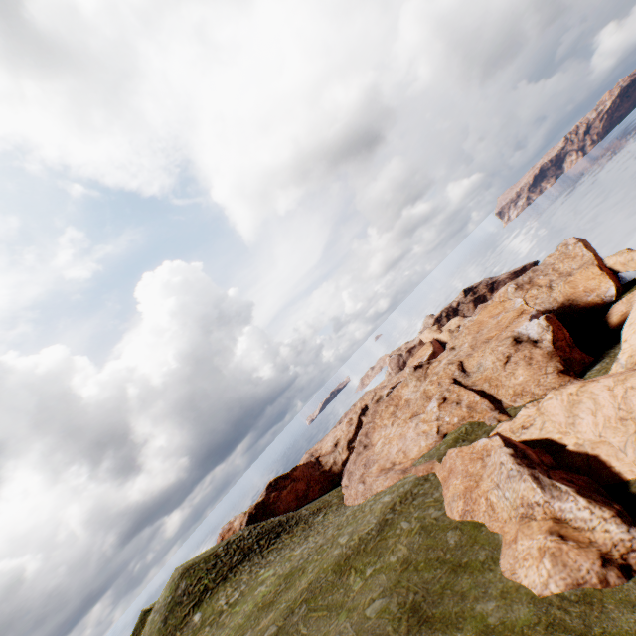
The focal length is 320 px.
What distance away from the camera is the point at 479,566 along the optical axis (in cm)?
1454

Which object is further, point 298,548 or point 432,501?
point 298,548

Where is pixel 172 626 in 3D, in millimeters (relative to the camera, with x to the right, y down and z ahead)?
(-14850, 31475, 32438)

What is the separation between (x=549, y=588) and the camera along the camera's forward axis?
37.2 feet

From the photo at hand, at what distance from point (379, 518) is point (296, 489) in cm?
3599

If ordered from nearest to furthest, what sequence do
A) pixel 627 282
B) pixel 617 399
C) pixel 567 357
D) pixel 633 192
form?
1. pixel 617 399
2. pixel 567 357
3. pixel 627 282
4. pixel 633 192

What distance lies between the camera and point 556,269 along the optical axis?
196ft

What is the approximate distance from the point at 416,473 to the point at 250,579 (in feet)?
68.4

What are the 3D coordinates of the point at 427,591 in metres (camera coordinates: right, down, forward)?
(5.07, 12.64, 14.68)

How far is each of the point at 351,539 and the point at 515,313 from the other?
36018 millimetres

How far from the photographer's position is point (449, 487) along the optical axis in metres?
22.2

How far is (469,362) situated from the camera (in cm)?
4272

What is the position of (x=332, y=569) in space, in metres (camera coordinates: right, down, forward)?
(1.01, 17.61, 22.23)

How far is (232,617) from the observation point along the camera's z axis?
89.5 feet

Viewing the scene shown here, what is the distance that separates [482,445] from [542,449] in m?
3.49

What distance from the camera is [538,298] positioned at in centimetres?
5912

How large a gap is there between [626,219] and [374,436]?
234 ft

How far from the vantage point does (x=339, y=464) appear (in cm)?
6450

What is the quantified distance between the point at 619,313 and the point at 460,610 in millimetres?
36928

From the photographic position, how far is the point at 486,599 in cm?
1258

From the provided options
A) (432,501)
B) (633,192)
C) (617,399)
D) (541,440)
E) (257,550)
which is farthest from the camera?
(633,192)

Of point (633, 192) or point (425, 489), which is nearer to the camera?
point (425, 489)

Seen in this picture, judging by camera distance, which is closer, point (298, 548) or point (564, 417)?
point (564, 417)
